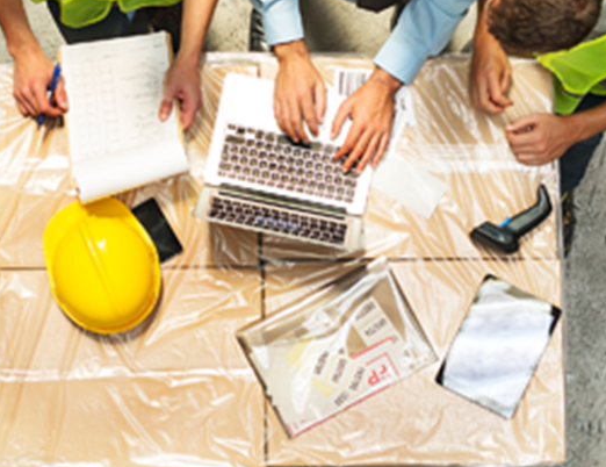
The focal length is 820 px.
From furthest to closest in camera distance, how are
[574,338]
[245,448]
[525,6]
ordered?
[574,338], [245,448], [525,6]

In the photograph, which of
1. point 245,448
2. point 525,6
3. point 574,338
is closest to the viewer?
point 525,6

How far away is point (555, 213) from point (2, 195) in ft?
5.02

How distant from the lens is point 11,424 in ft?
7.18

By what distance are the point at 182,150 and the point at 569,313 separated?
5.91 ft

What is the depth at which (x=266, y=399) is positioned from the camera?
7.37ft

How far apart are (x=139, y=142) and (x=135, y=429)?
0.78 metres

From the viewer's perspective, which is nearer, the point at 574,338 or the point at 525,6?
the point at 525,6

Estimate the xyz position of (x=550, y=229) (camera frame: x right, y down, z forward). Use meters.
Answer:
(0.67, -0.02, 2.33)

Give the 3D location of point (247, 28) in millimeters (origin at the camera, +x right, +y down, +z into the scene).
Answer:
(-220, -813, 3207)

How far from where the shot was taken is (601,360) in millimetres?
3295

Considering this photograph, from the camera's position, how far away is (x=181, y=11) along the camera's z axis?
258 centimetres

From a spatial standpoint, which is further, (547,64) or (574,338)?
(574,338)

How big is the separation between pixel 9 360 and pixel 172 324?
0.45 meters

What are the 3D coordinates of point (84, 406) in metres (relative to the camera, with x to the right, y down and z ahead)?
(-0.60, 0.47, 2.21)

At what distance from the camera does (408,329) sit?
2299mm

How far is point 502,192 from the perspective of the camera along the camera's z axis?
2.34m

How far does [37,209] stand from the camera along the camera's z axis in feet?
7.29

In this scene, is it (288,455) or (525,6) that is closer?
(525,6)

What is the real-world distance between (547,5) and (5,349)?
5.31 ft

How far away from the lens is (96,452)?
2215 mm

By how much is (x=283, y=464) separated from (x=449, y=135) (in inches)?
39.7

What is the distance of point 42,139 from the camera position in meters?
2.23
